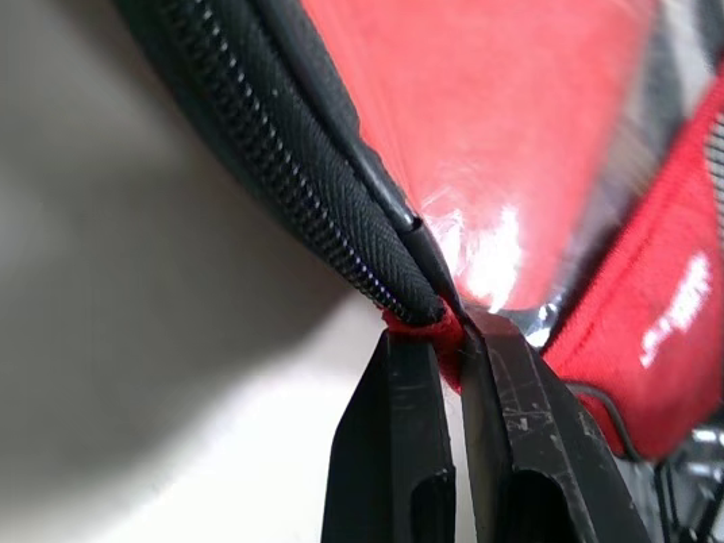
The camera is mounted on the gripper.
Compare pixel [116, 301] with pixel [508, 119]: which one is closer to the camera?
pixel [116, 301]

Which has the larger depth value, pixel [535, 216] or the zip edging at [295, 173]?
pixel [535, 216]

Find the distance between pixel [520, 203] and the camera. Round it.
approximately 12 cm

